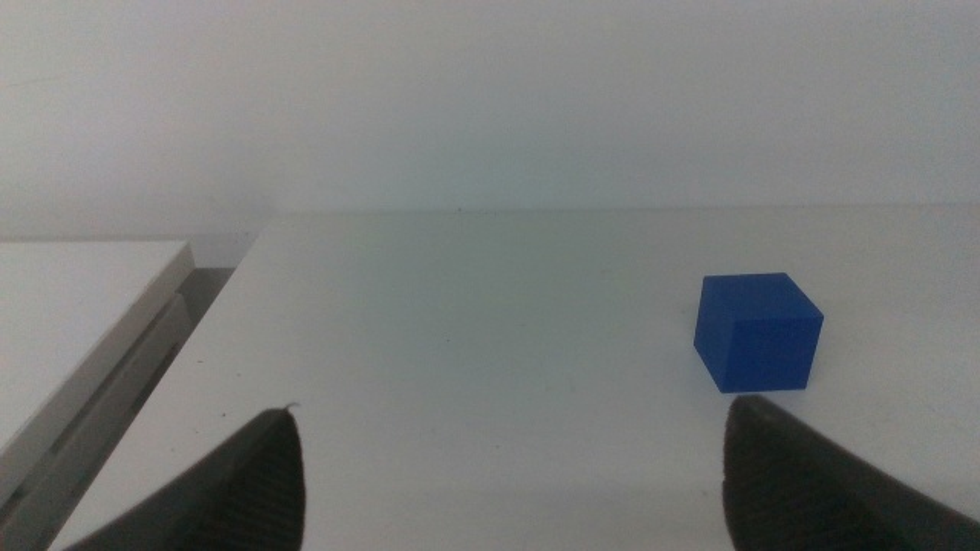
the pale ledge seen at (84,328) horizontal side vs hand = Left
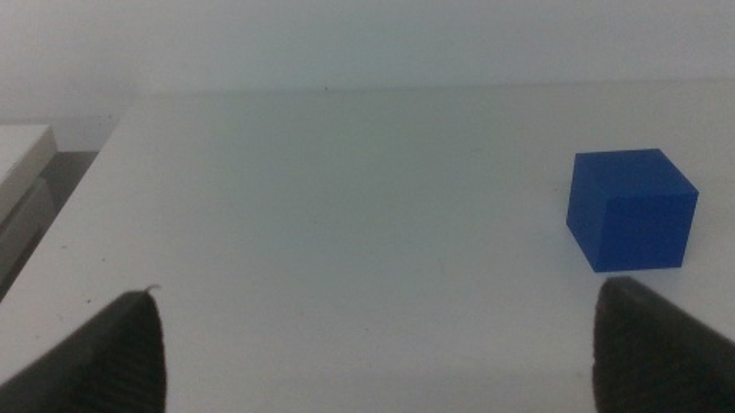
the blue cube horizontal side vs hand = Right
